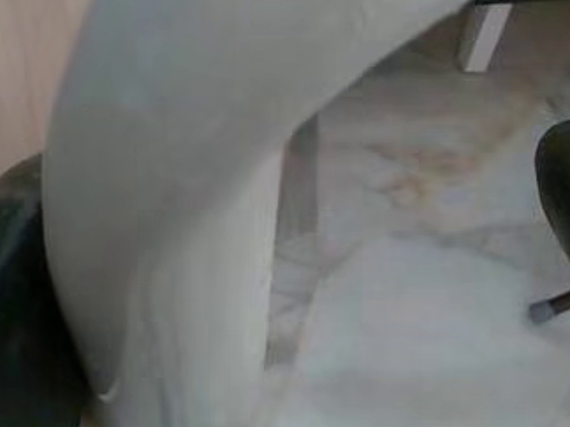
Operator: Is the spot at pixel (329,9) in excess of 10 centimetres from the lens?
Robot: No
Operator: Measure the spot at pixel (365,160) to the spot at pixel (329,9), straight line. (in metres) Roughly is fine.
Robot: 1.01 metres
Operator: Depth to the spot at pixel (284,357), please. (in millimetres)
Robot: 861 millimetres
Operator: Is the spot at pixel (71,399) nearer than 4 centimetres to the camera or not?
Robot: No
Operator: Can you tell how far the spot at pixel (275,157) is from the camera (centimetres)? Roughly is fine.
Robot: 7 centimetres
